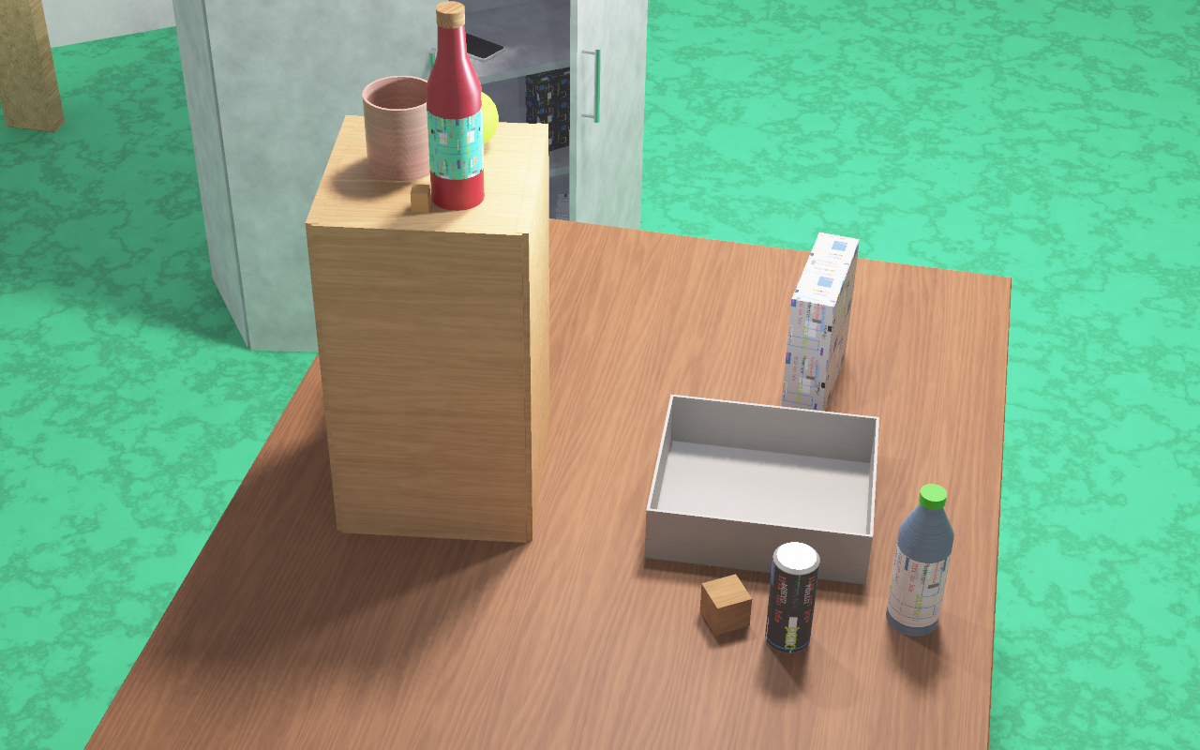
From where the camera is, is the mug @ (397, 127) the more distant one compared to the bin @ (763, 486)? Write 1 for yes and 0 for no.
0
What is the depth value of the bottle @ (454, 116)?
6 feet from the camera.
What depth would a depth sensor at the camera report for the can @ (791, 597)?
6 feet.
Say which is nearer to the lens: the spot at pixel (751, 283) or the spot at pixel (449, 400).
Going with the spot at pixel (449, 400).
